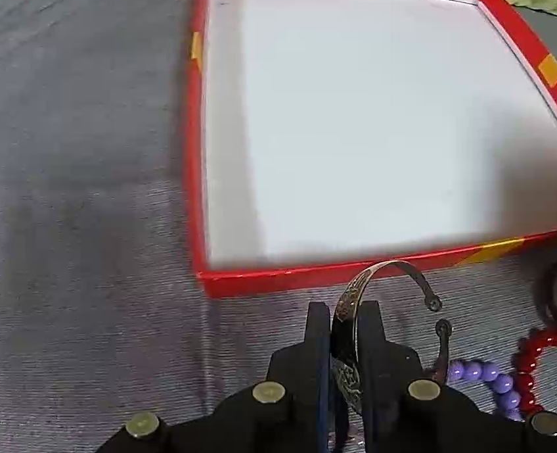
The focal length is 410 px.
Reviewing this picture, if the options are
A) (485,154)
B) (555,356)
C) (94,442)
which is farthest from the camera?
(485,154)

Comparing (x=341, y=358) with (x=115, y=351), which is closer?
(x=341, y=358)

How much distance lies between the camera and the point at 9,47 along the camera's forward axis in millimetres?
245

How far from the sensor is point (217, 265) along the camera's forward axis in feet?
0.602

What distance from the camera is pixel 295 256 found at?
0.616 ft

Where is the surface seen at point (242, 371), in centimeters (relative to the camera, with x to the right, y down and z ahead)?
(-1.7, 6.1, 16.4)

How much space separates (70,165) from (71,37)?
12.3cm

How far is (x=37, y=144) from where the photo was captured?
21.0cm

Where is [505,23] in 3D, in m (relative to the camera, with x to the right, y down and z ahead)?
(0.199, -0.183, 0.286)

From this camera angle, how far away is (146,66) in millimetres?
245

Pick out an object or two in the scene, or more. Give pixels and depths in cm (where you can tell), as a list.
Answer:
- silver cuff bangle (393, 272)
- grey cloth (41, 152): 20.7 cm

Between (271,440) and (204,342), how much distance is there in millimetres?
102

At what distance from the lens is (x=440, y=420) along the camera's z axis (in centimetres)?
6.7

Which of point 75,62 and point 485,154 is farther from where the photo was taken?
point 75,62

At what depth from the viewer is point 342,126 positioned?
223 mm

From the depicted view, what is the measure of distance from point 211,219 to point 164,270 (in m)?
0.033

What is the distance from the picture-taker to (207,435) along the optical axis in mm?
69

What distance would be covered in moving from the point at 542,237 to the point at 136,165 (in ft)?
0.705
